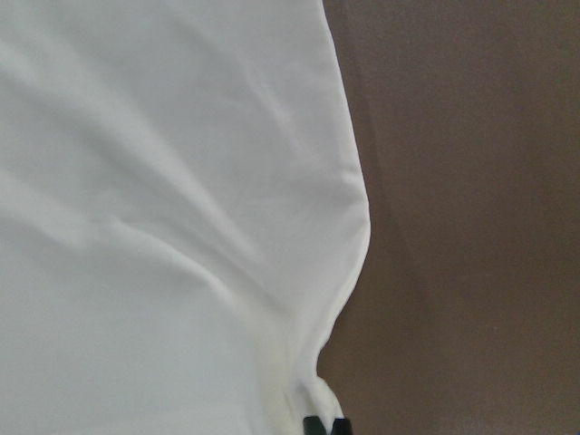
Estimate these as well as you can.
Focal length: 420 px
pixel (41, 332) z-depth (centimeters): 20.4
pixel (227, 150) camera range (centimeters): 19.5
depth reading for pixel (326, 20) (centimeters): 19.2
